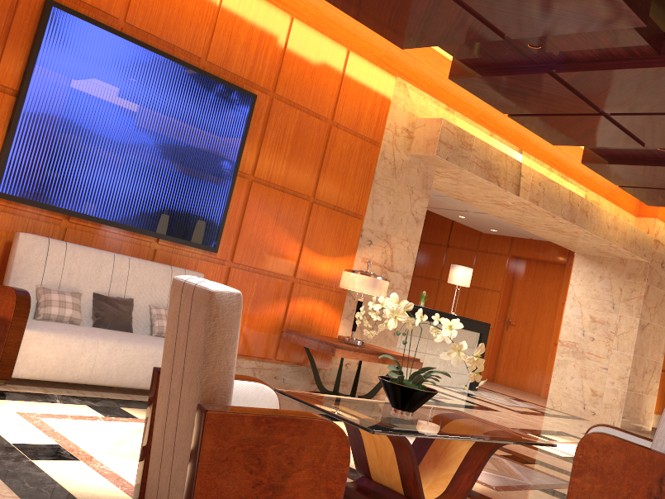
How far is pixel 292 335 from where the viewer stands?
6782mm

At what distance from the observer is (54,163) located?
524 cm

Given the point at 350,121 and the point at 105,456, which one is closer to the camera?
the point at 105,456

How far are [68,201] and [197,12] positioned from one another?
192 cm

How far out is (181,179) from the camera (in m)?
6.02

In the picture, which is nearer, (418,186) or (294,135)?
(294,135)

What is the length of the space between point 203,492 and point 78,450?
4.91 feet

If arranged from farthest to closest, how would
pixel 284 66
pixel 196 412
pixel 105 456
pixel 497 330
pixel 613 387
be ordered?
pixel 497 330 > pixel 613 387 > pixel 284 66 > pixel 105 456 > pixel 196 412

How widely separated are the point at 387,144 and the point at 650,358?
7440 millimetres

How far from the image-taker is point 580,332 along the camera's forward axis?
12900 mm

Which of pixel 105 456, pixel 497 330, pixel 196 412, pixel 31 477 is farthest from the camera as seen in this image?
pixel 497 330

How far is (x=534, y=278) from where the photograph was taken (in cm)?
1553

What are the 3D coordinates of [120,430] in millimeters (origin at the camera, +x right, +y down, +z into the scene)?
(-1198, 1019, 4183)

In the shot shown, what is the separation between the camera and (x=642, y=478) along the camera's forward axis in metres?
4.35

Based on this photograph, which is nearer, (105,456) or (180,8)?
(105,456)

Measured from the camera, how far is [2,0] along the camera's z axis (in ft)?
16.0

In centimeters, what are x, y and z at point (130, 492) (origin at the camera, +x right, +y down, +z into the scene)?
(-87, 104, 320)

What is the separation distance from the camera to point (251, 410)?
8.17 ft

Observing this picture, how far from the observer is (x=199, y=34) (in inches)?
237

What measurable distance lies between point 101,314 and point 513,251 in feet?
38.4

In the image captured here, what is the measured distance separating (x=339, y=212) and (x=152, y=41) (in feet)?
8.65

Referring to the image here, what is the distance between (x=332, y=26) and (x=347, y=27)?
8.3 inches

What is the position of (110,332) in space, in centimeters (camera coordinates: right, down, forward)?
(-156, 58, 515)
